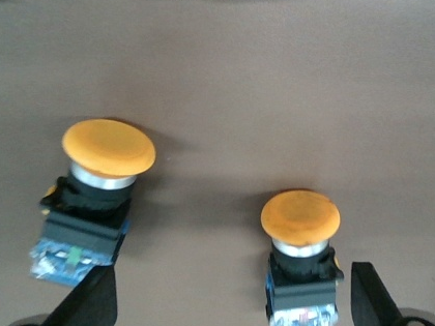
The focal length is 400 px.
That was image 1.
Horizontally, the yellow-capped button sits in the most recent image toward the right.
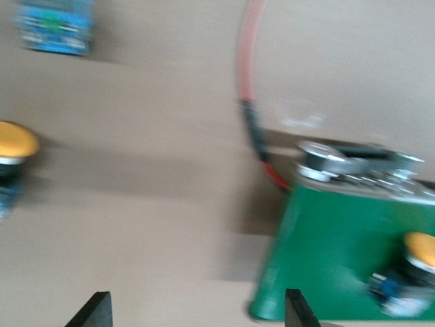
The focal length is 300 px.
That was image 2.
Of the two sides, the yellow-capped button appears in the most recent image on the left.
